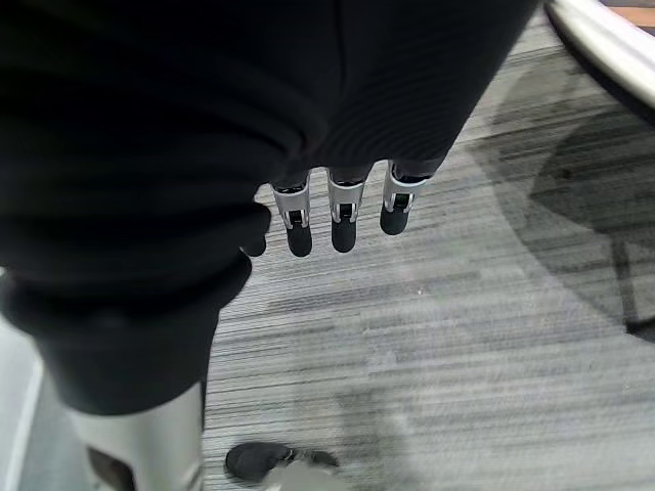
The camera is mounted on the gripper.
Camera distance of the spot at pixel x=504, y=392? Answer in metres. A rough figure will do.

0.53m

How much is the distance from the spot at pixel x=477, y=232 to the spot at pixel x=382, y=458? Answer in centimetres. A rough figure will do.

43cm

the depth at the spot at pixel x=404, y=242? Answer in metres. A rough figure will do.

0.62m

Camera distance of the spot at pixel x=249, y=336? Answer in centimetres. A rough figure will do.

64cm

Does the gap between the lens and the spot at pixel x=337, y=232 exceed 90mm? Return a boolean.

true

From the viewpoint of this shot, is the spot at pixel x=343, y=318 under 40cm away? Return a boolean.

false

